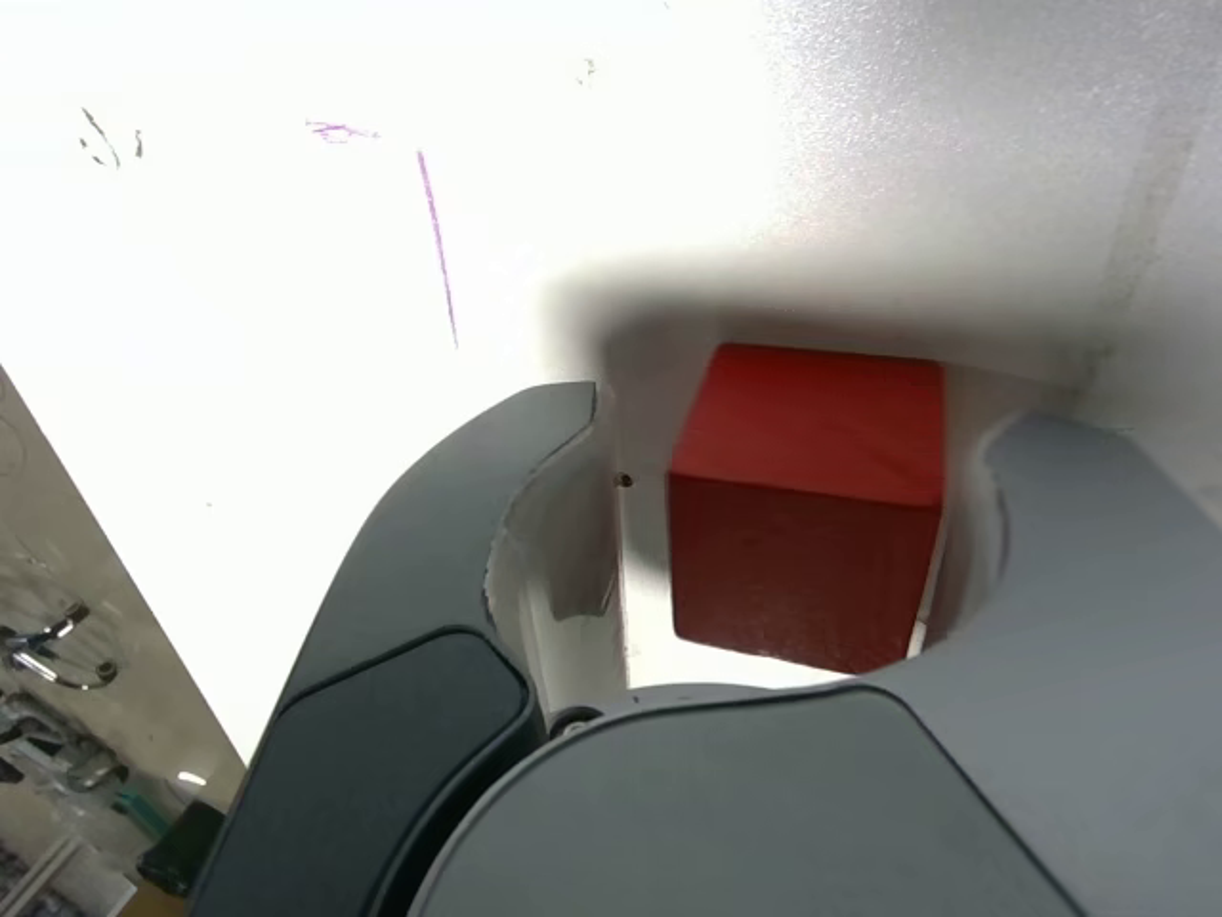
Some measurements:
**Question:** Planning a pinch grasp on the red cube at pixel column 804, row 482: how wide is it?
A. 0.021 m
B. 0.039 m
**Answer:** B. 0.039 m

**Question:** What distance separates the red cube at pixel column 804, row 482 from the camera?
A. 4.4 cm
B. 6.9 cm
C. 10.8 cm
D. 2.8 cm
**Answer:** C. 10.8 cm

